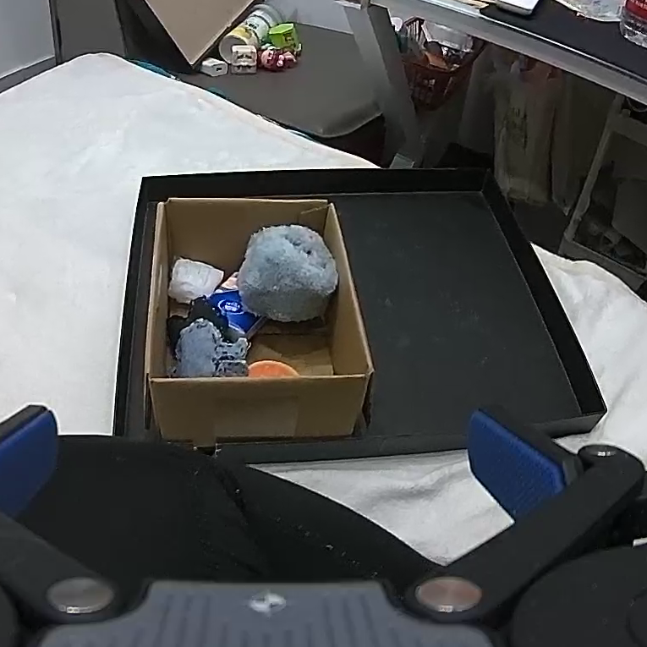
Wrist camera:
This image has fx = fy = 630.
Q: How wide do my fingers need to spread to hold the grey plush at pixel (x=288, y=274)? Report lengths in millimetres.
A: approximately 78 millimetres
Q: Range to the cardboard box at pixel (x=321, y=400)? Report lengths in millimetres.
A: approximately 420 millimetres
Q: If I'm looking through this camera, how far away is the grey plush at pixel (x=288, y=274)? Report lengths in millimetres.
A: approximately 487 millimetres
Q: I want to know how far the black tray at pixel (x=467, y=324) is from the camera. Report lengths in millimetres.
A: approximately 579 millimetres
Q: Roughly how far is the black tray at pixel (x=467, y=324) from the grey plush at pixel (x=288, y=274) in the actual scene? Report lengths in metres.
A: approximately 0.205 metres
